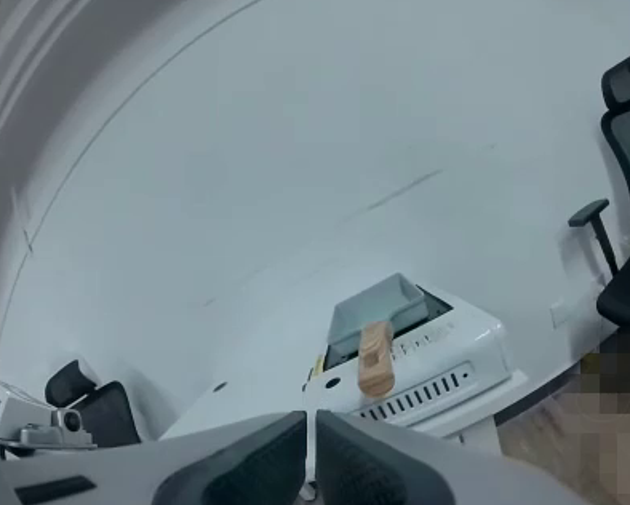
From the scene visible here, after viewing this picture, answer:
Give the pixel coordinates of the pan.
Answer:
(387, 312)

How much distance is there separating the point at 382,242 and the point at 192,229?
69.0 cm

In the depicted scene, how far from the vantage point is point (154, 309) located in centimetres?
90.0

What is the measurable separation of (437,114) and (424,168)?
0.225m

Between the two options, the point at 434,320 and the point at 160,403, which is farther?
the point at 160,403

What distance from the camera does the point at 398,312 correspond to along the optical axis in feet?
1.164

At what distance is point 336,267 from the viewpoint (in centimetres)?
82.3

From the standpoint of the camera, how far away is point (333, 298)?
82.0 cm

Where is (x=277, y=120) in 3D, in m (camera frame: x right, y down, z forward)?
(-0.131, -0.473, 0.828)

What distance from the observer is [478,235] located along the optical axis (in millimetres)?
758

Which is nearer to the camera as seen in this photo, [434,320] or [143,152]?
[434,320]

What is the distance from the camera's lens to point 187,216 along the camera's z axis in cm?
85.7

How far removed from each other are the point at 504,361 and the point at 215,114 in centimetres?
106.0

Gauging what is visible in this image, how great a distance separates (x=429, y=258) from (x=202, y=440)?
0.836 m

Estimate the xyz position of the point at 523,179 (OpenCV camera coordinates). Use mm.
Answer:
(761, -298, 733)

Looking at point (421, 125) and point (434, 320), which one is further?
point (421, 125)

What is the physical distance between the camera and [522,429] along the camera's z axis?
2.179 ft

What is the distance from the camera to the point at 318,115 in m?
0.834
